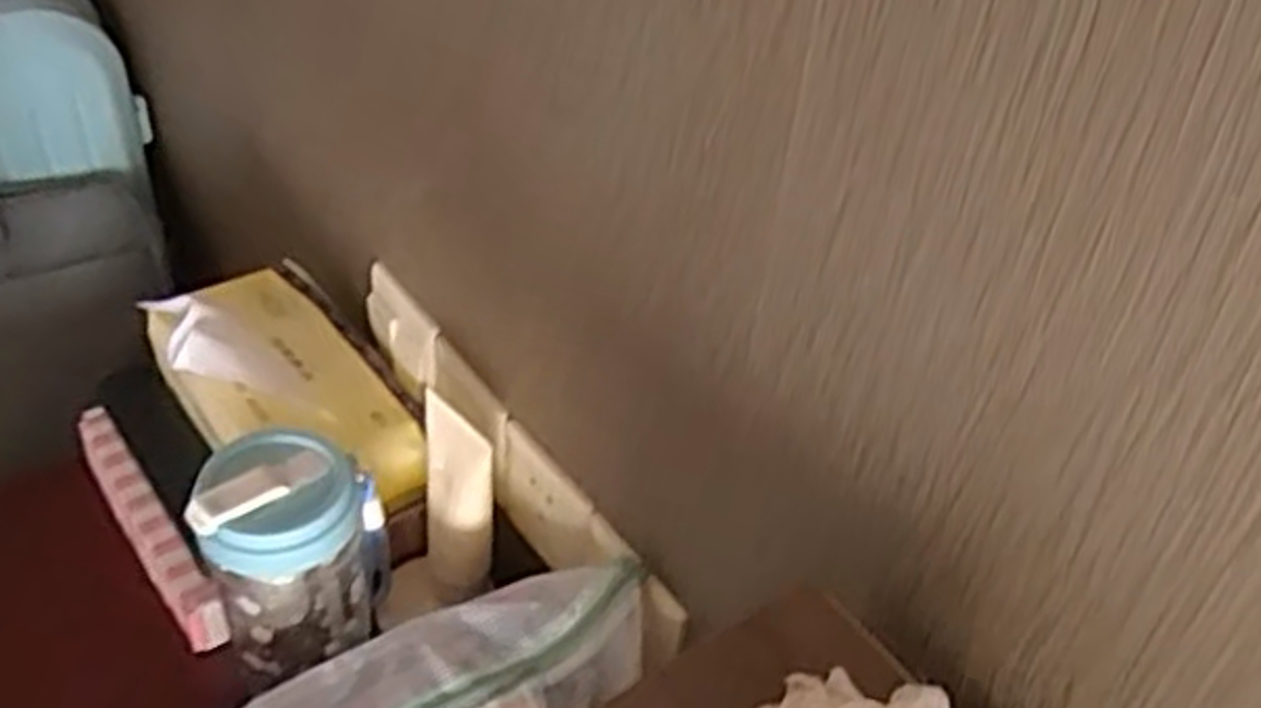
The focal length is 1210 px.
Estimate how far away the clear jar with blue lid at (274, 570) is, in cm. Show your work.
Edge pixels: (251, 434), (336, 656)
Physical span ≈ 13.3 cm
Span in pixels = √((336 − 251)² + (656 − 434)²) = 238 px
Distance from the camera = focal length × physical span / span in pixels = 1210 × 13.3 / 238 = 67.6 cm
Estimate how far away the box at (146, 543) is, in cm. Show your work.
Edge pixels: (80, 416), (220, 648)
Physical span ≈ 17.6 cm
Span in pixels = √((220 − 80)² + (648 − 416)²) = 271 px
Distance from the camera = focal length × physical span / span in pixels = 1210 × 17.6 / 271 = 78.6 cm
